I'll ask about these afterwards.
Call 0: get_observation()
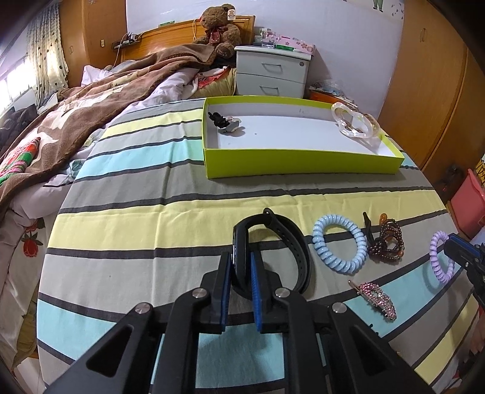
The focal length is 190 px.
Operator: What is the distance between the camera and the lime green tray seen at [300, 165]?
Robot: 17.8 centimetres.
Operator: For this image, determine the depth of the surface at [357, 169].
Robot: 19.3 centimetres.
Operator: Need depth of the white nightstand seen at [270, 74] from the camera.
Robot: 79.2 centimetres.
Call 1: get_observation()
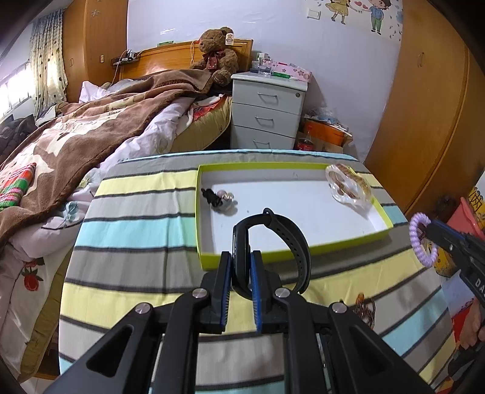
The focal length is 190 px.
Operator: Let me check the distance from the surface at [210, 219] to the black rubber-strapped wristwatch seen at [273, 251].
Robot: 9.8 centimetres.
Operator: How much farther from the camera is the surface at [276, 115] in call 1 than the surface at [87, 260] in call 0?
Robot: 78.2 centimetres.
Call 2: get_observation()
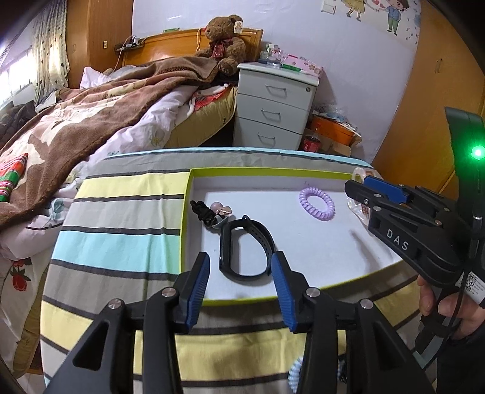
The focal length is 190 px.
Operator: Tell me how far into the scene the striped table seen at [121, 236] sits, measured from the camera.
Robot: 18.0 centimetres.
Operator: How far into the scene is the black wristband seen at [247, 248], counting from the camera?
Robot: 18.9 centimetres.
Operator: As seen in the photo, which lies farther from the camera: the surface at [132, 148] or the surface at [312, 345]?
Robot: The surface at [132, 148].
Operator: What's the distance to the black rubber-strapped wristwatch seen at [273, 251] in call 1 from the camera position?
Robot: 17.7 centimetres.
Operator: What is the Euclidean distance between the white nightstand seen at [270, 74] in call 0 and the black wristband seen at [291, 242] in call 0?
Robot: 99.8 centimetres.
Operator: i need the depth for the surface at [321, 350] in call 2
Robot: 4.5 centimetres.
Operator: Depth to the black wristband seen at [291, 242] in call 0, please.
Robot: 13.2 centimetres.
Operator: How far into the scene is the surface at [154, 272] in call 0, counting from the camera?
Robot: 12.1 centimetres.
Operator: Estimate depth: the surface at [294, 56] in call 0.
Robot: 67.0 centimetres.
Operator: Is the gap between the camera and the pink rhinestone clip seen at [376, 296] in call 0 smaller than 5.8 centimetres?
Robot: Nope.
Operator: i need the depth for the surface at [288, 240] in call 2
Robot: 20.1 centimetres.
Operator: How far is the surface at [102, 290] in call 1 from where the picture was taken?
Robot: 15.6 centimetres.
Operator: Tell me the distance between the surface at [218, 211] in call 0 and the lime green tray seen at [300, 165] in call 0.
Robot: 9.5 centimetres.
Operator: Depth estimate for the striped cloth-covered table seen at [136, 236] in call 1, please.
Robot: 21.1 centimetres.
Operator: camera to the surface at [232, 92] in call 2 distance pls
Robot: 86.1 centimetres.
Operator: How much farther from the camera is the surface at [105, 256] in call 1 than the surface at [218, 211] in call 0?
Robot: 2.8 centimetres.
